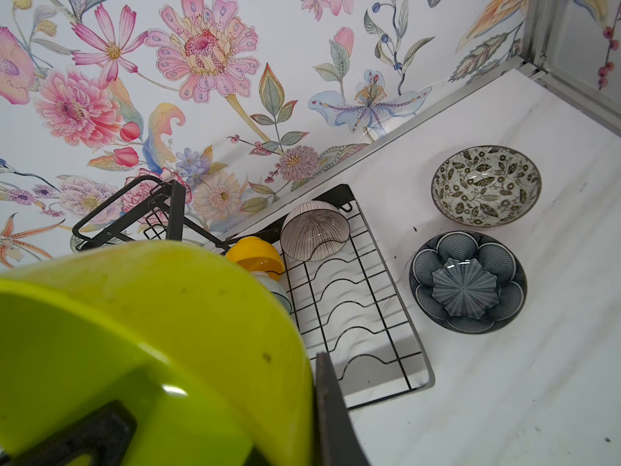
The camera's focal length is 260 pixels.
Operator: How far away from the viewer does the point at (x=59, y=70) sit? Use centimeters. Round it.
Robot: About 34 centimetres.
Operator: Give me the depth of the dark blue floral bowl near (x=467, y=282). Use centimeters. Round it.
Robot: Depth: 35 centimetres.
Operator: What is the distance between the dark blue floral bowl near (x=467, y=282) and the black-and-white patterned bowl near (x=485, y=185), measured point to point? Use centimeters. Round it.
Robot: 14 centimetres or so.
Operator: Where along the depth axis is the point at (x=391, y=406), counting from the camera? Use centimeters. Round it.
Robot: It's about 34 centimetres away.
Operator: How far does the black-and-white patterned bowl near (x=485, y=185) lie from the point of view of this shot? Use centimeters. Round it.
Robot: Maybe 39 centimetres.
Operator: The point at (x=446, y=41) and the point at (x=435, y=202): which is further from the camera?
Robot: That would be the point at (x=446, y=41).
